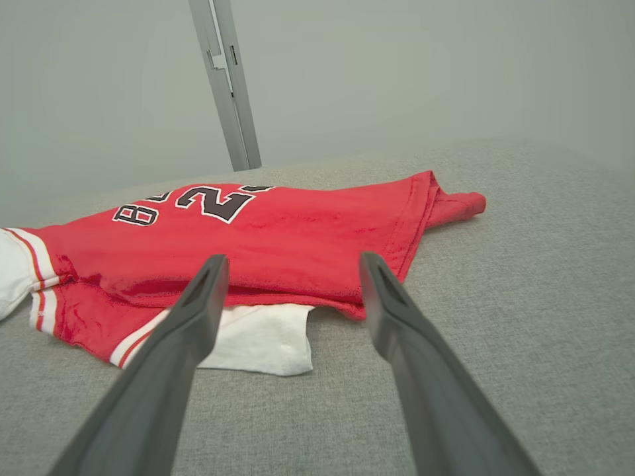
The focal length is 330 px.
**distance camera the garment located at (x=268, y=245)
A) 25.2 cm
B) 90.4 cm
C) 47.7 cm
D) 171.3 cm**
A

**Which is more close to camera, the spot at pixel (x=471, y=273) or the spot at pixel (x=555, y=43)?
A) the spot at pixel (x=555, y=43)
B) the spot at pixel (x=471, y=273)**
B

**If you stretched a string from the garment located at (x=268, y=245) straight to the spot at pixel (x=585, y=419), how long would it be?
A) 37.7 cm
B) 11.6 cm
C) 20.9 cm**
C

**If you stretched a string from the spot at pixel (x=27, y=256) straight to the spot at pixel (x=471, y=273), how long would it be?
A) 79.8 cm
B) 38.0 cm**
B

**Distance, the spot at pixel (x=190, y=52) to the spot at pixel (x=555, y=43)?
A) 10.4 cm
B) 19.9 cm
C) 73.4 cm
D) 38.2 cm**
C

